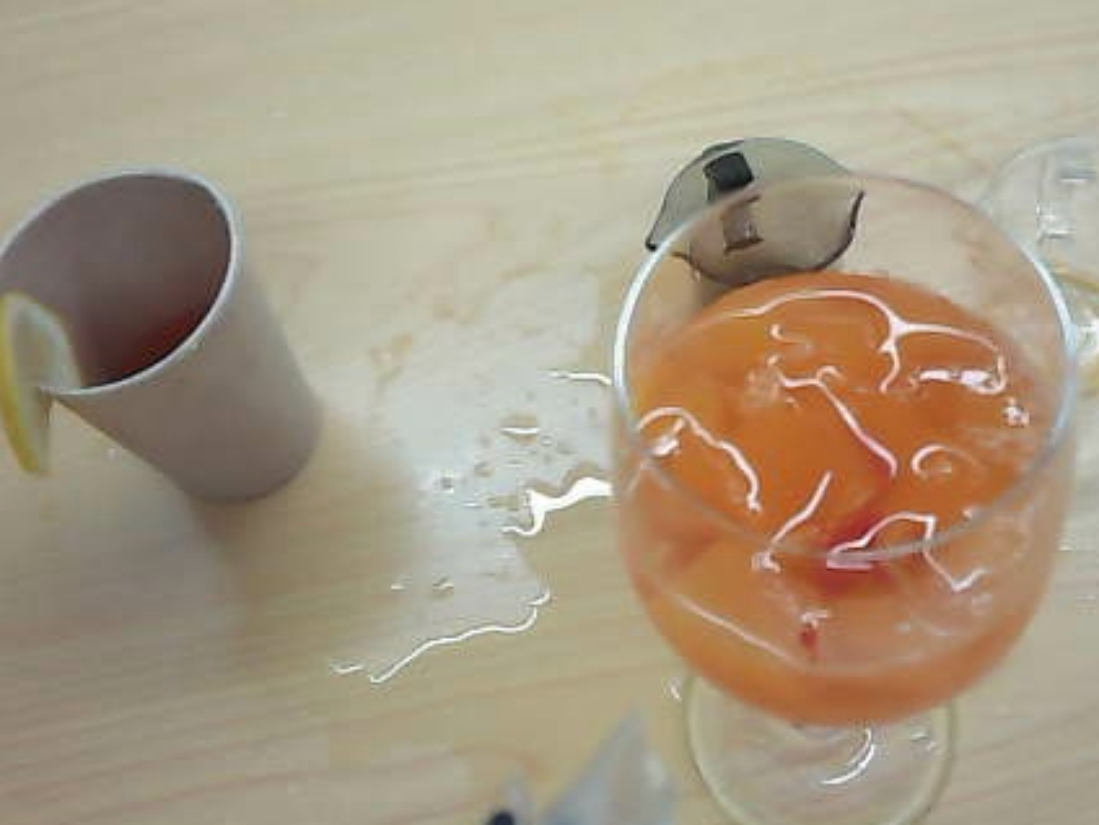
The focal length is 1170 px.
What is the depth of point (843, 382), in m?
0.202
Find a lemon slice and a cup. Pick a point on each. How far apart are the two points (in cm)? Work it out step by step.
Lemon slice: at (29, 346), depth ~ 30.4 cm
Cup: at (133, 255), depth ~ 36.7 cm
Difference in the image plane ~ 3.0 cm
Depth difference = 36.7 - 30.4 = 6.3 cm
Distance = sqrt(difference in the image plane**2 + depth difference**2) = sqrt(3.0**2 + 6.3**2) = 7.0 cm
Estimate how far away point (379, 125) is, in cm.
47.7
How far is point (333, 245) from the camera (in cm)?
44.7
